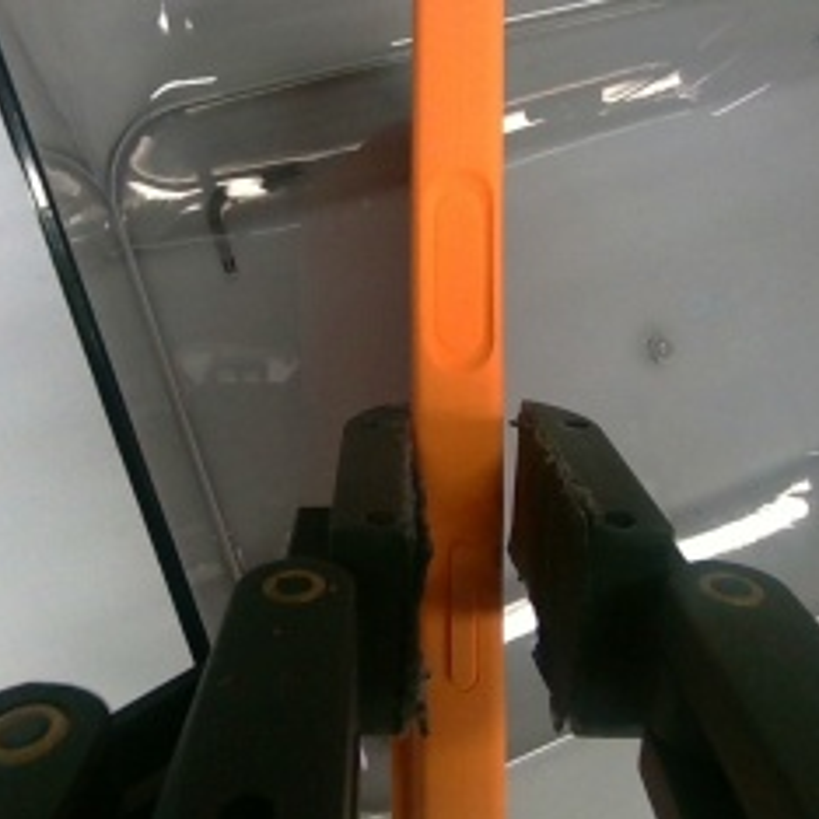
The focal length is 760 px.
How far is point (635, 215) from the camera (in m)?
0.187
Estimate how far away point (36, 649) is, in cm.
15.6
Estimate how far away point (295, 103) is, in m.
0.167
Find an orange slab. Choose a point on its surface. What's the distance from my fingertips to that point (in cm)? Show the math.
Where the fingertips would meet: pixel (468, 463), depth ≈ 11.2 cm
Orange slab: pixel (463, 264), depth ≈ 8.9 cm
Ahead = object depth - fingertip depth = 8.9 - 11.2 = -2.3 cm
Right of the fingertips ≈ -0.3 cm
Down from the fingertips ≈ -2.5 cm
Distance = √(ahead² + right² + down²) = √((-2.3)² + (-0.3)² + (-2.5)²) = 3.4 cm
